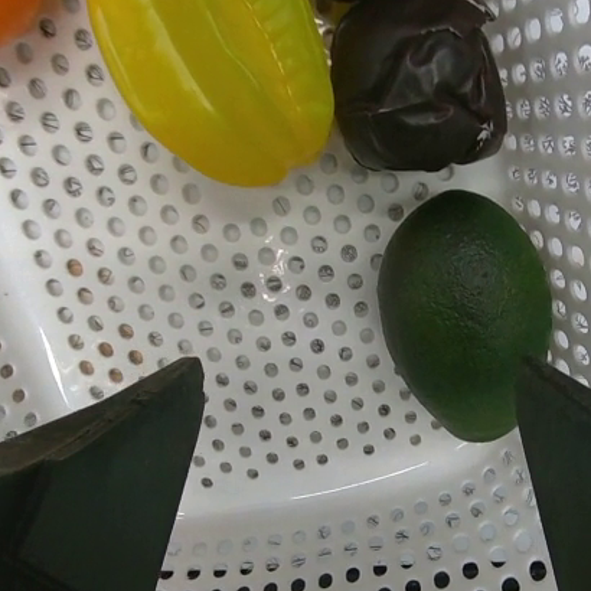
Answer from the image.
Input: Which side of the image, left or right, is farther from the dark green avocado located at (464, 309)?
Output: left
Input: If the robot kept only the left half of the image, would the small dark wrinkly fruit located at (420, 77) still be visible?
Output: no
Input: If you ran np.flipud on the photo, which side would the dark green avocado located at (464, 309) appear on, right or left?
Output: right
